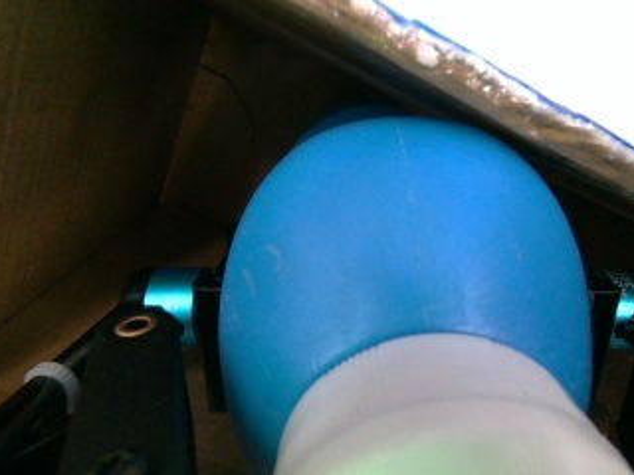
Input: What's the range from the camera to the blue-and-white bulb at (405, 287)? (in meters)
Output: 0.061
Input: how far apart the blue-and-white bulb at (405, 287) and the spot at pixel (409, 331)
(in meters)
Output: 0.006
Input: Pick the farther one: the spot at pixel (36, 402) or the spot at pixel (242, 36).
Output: spot at pixel (242, 36)
